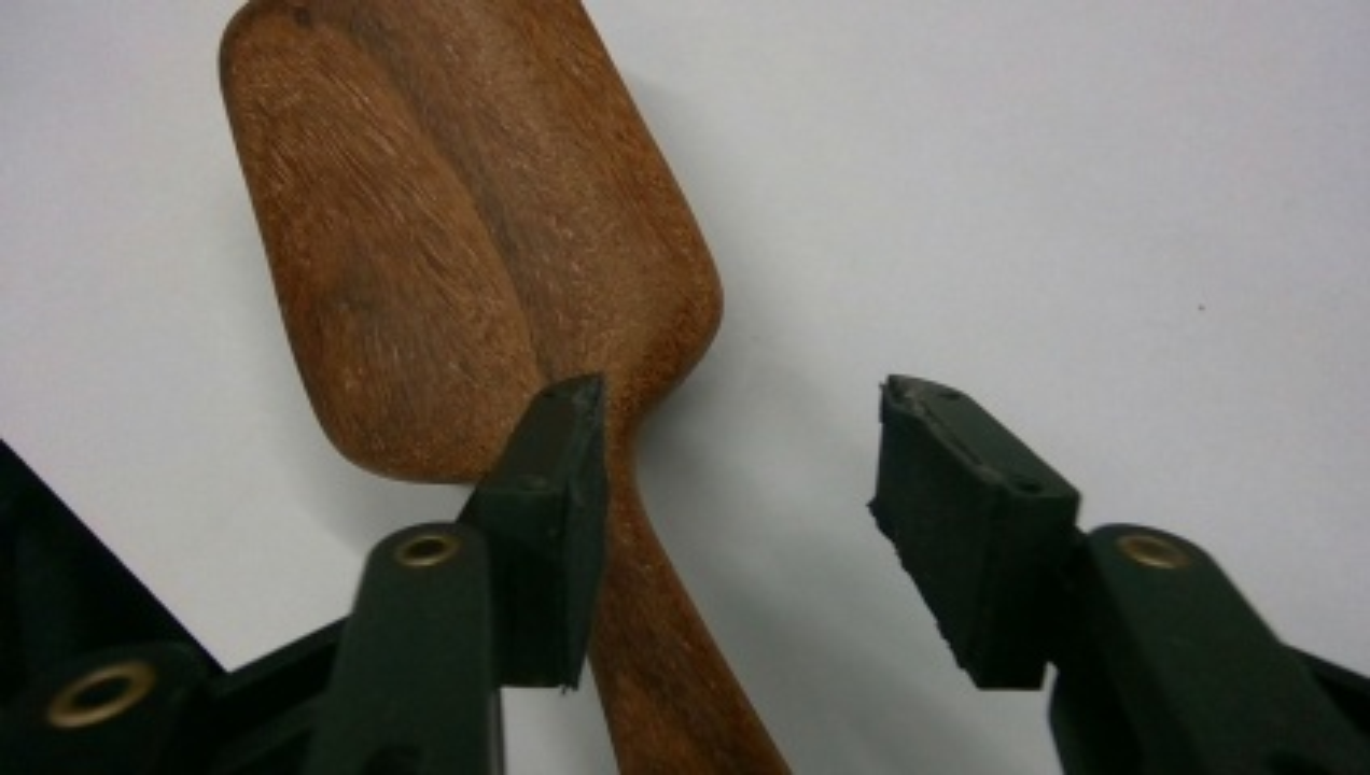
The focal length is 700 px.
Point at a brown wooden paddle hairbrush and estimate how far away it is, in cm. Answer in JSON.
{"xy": [492, 266], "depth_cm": 13.1}
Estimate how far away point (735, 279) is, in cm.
17.7
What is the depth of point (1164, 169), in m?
0.186
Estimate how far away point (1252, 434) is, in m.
0.153
